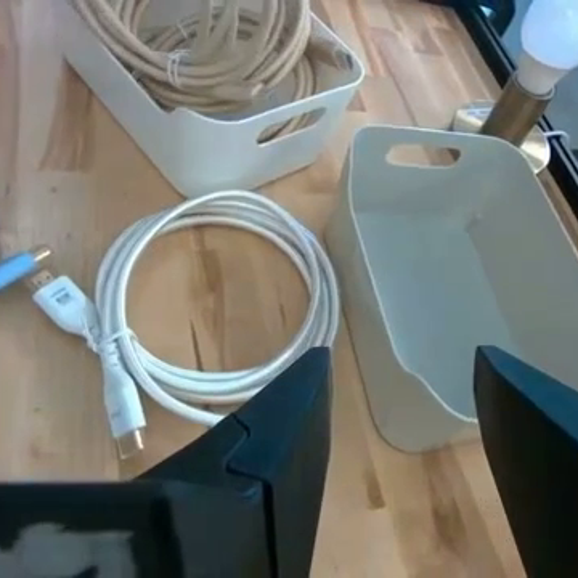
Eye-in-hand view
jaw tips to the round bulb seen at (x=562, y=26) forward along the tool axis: 31.8 centimeters
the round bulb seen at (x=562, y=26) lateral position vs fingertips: right by 13.0 centimeters
